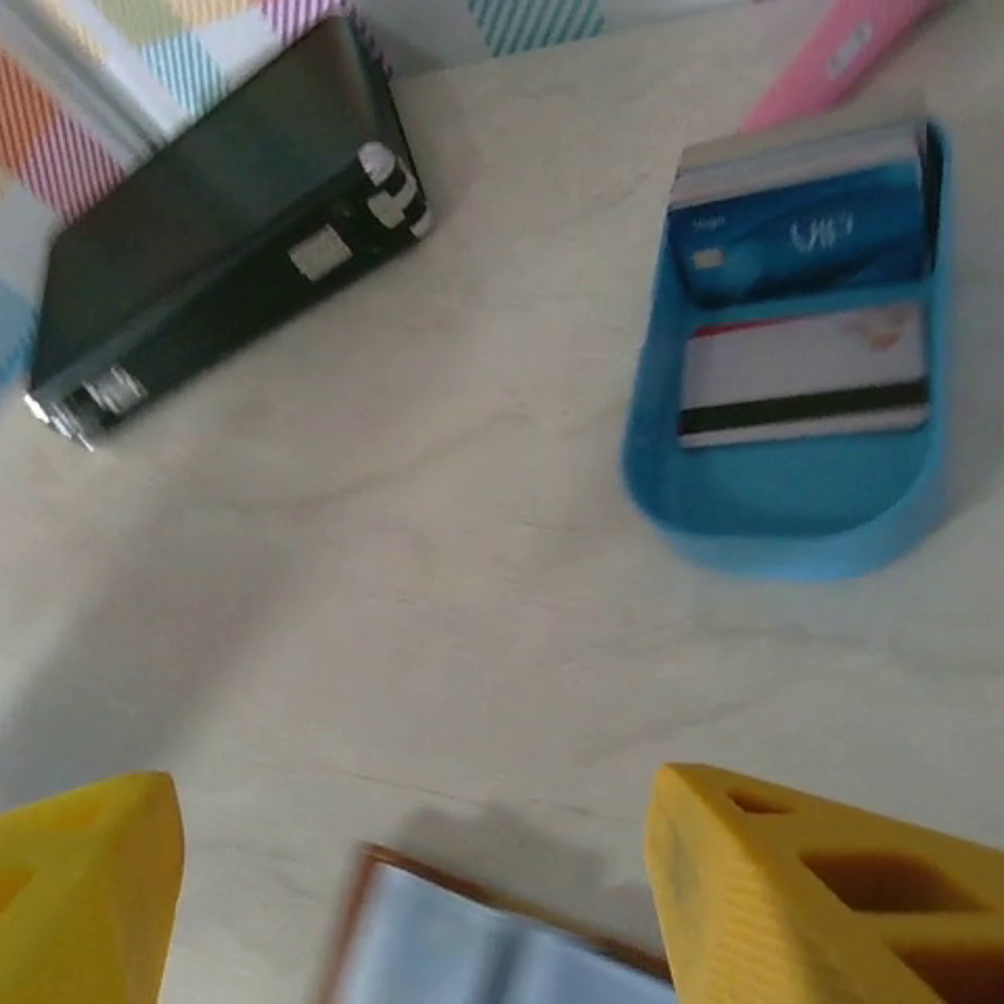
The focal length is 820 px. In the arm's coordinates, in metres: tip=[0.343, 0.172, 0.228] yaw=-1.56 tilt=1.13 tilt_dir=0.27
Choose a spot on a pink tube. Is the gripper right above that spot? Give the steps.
Pink tube: pixel (864, 40)
Where the gripper would land: (749, 968)
Gap right in the picture ≈ 0.137 m
Gap up in the picture ≈ 0.345 m
Picture right, in the arm's axes = (cos(yaw), sin(yaw)) = (cos(-1.56), sin(-1.56)) = (0.011, -1.000)
Picture up, in the arm's axes = (-sin(yaw), cos(yaw)) = (1.000, 0.011)
Move = gap right × picture right + gap up × picture up = 0.137 × (0.011, -1.000) + 0.345 × (1.000, 0.011) = (0.347, -0.133) m
New position = tip + move = (0.343, 0.172) + (0.347, -0.133) = (0.690, 0.039) m
Distance to move = √(0.347² + (-0.133)²) = 0.372 m
Lined up (within 0.02 m)? 0.372 ≥ 0.02, so no
